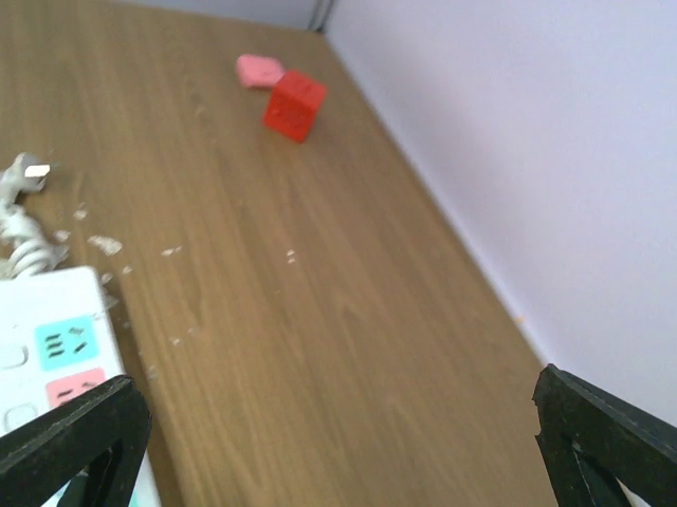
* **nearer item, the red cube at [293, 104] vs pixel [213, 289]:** pixel [213, 289]
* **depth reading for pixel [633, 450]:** 6.3cm
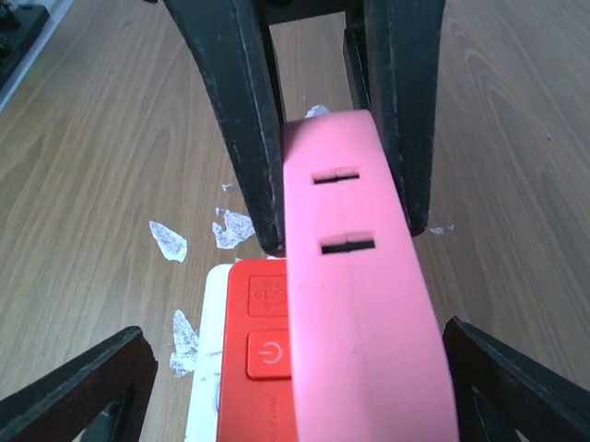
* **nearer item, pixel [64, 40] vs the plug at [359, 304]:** the plug at [359, 304]
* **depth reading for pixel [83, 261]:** 20.9cm
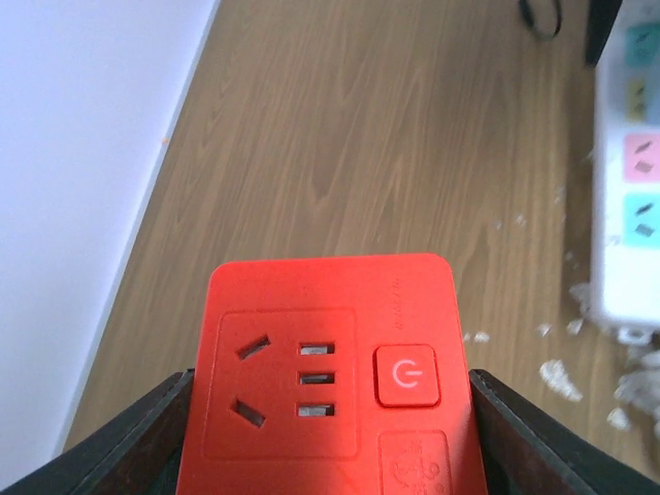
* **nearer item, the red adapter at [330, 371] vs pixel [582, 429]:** the red adapter at [330, 371]
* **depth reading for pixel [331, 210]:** 36.5cm
